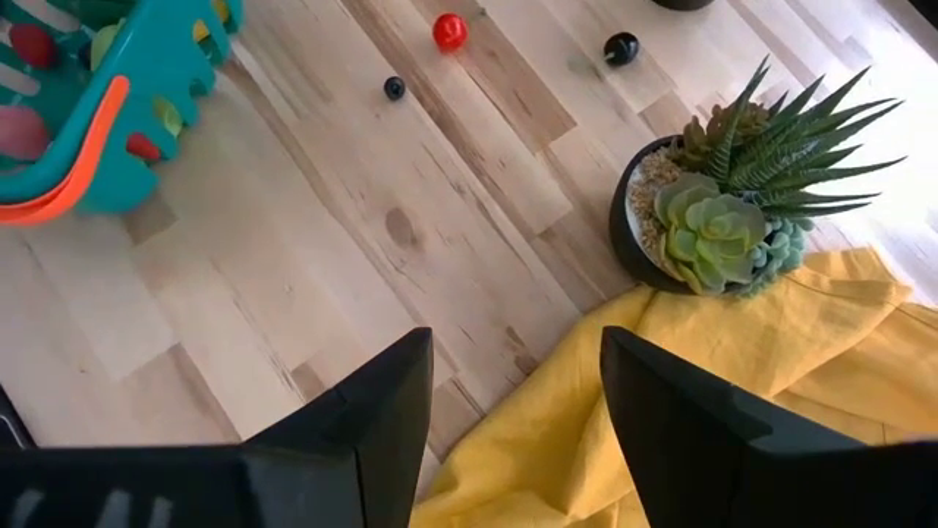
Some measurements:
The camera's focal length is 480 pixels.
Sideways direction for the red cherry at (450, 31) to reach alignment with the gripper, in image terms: right.
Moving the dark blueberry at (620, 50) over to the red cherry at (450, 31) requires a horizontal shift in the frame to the left.
